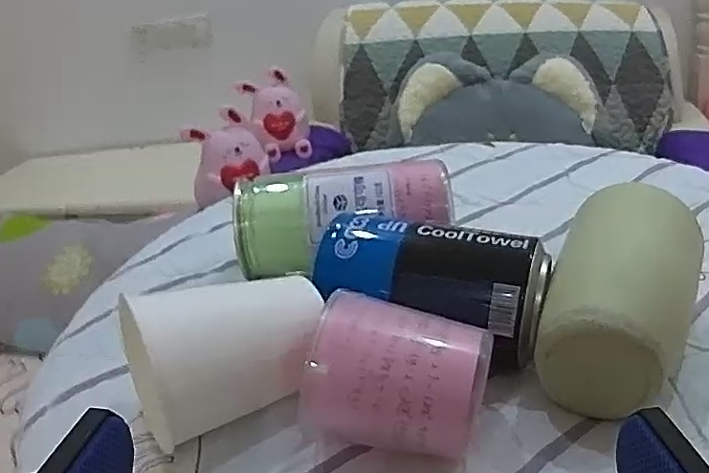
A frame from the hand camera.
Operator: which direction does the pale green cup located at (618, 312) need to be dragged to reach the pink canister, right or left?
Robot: Left
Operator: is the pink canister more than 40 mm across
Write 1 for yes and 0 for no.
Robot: 1
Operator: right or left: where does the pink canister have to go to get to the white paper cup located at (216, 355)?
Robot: Left
